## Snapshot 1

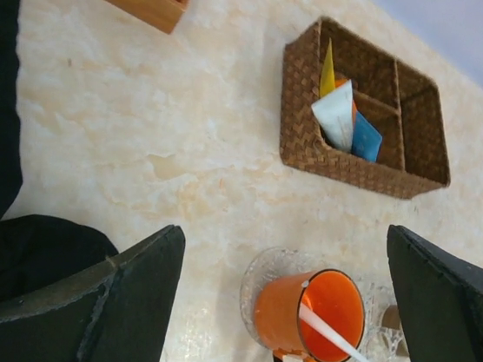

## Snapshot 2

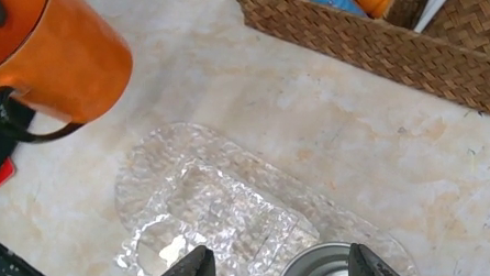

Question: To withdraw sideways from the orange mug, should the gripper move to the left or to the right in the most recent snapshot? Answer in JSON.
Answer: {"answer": "right"}

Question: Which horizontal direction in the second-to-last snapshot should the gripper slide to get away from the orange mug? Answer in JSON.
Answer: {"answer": "left"}

